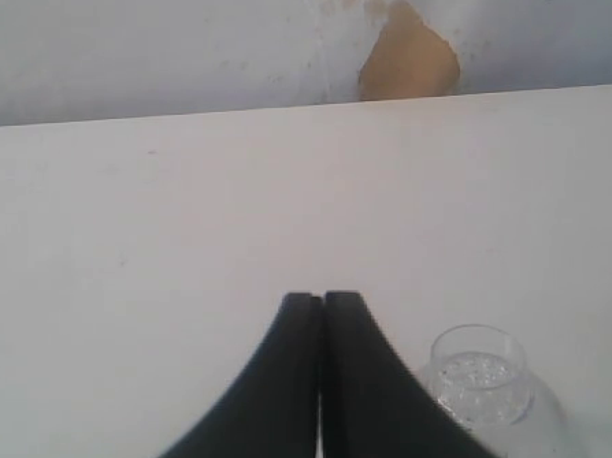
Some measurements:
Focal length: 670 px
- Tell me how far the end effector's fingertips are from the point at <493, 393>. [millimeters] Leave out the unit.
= 201
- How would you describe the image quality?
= Slightly soft and hazy, with low contrast
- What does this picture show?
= A dark gripper reaches over a plain pale surface with a small clear glass-like container at the lower right and a stained or peeling tan patch on the wall behind.
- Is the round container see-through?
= Yes, it's transparent
